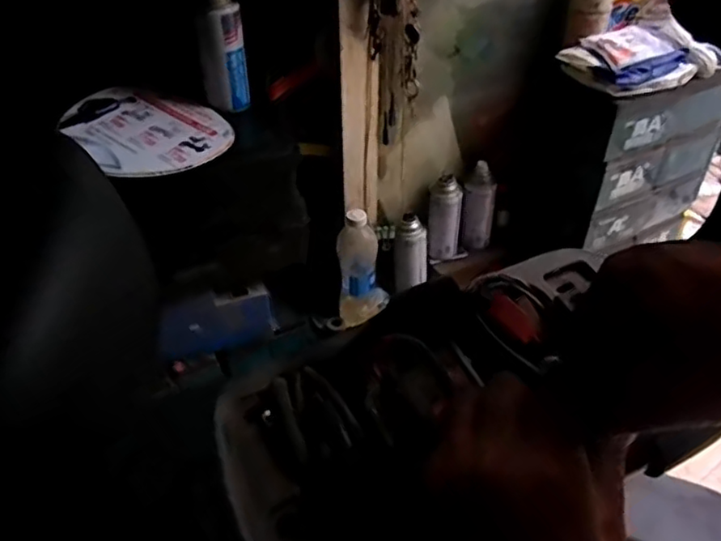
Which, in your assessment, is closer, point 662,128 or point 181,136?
point 181,136

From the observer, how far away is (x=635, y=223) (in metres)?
1.122

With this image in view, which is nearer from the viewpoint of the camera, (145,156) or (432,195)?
(145,156)

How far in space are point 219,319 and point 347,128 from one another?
1.144 feet

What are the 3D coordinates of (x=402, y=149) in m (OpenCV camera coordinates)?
(0.068, -0.195, 1.009)

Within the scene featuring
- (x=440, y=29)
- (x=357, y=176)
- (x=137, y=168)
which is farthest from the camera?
(x=440, y=29)

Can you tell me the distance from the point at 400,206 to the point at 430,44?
0.334 metres

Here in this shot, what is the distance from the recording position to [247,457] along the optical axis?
359 mm

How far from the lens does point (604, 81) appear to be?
0.935m

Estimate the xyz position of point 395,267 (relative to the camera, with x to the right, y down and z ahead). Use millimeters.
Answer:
(61, -5, 1106)

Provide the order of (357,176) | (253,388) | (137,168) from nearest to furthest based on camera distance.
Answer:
(253,388) < (137,168) < (357,176)

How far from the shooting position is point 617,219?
109.9cm

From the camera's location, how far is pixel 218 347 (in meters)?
0.997

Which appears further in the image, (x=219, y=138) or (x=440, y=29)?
(x=440, y=29)

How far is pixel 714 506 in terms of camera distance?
0.891m

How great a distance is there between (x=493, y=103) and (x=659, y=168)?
30.3 centimetres

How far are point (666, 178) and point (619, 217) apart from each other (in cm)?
12.0

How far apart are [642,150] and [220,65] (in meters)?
0.676

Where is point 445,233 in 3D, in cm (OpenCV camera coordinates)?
(15.2, -6.6, 112.2)

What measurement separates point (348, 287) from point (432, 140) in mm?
281

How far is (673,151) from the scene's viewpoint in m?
1.103

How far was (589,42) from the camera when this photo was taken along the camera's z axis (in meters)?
0.967

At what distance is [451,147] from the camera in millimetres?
1085
